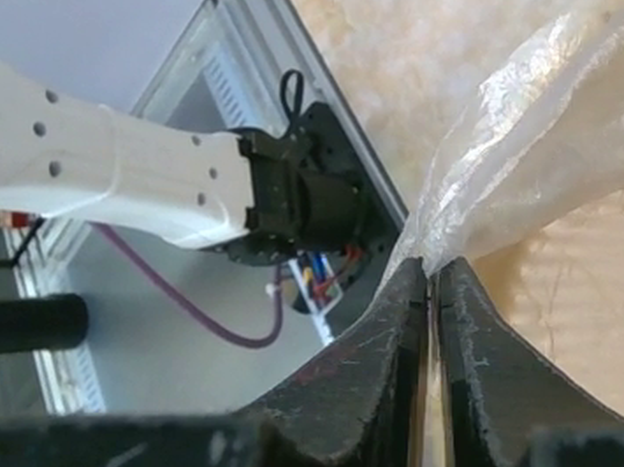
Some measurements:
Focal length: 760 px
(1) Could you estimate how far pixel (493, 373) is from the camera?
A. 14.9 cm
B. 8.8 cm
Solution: B. 8.8 cm
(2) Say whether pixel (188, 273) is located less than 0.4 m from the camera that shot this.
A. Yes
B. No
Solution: B. No
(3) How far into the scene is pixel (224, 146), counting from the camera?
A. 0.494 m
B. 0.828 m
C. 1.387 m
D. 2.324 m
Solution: A. 0.494 m
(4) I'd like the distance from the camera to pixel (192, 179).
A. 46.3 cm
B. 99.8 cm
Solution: A. 46.3 cm
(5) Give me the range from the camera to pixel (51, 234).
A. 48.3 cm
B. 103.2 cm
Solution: B. 103.2 cm
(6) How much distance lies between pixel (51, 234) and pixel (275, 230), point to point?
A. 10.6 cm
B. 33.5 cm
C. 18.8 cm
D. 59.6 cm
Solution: D. 59.6 cm
